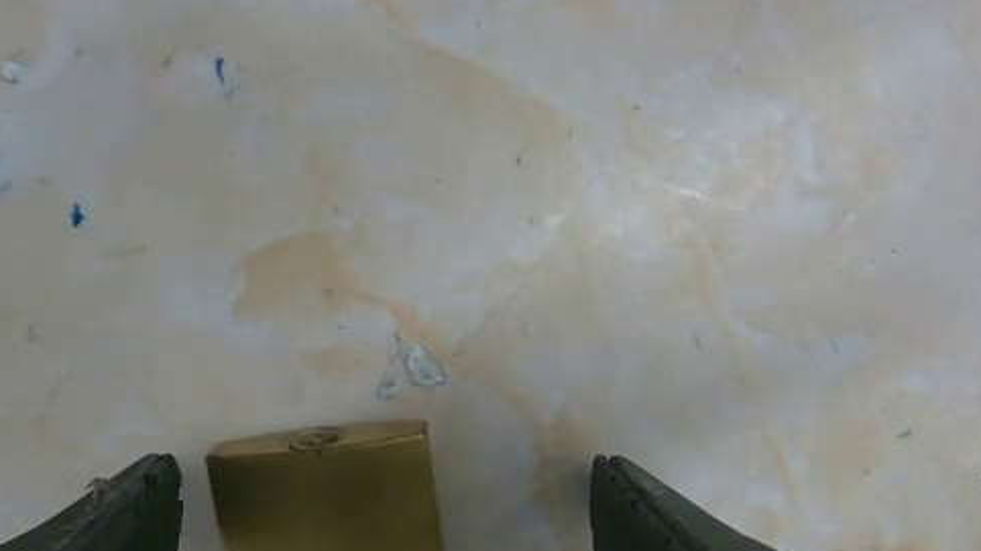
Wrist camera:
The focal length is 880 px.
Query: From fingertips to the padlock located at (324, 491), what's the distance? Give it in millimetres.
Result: 11 millimetres
